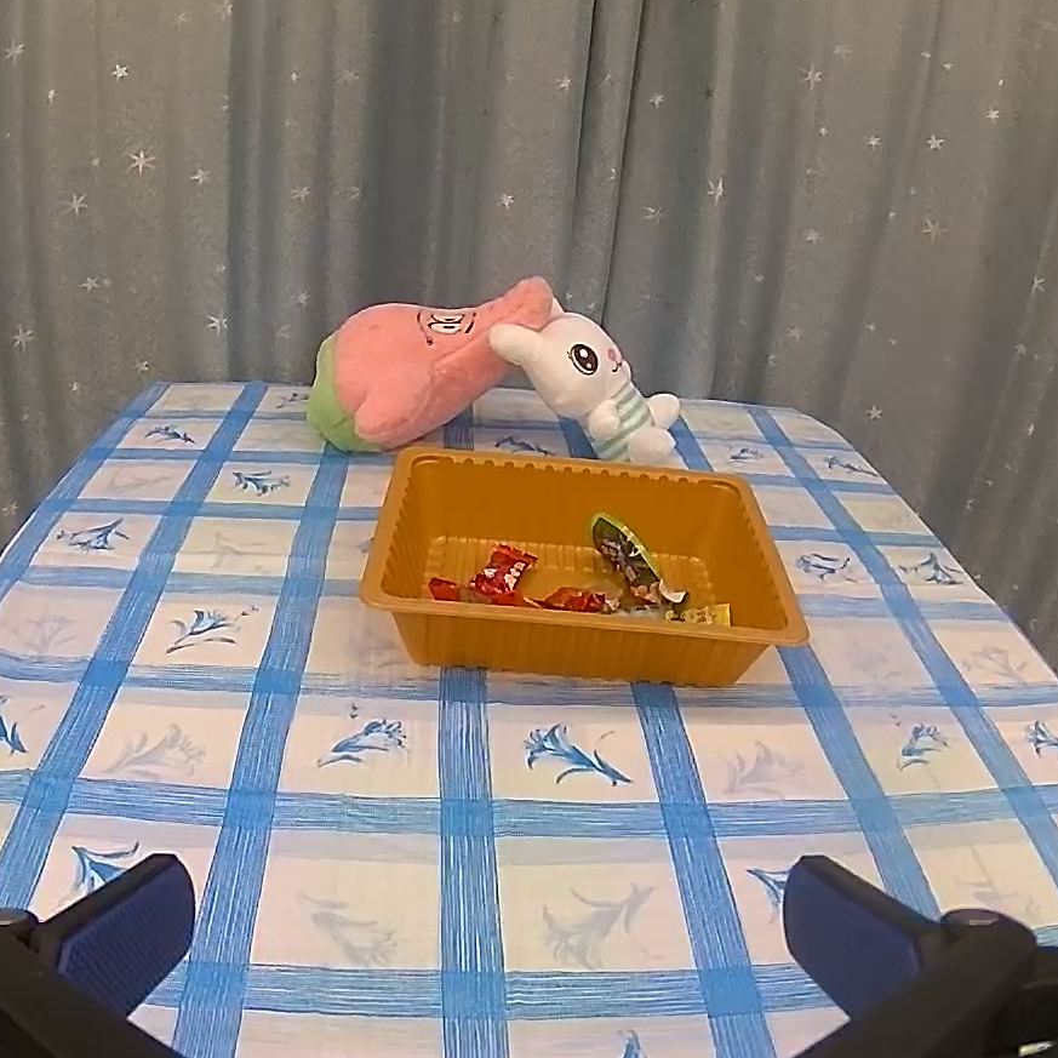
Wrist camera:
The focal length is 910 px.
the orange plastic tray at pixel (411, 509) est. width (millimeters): 273
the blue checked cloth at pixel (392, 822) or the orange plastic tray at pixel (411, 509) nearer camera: blue checked cloth
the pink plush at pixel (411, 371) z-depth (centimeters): 77.1
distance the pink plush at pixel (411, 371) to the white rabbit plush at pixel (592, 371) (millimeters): 159
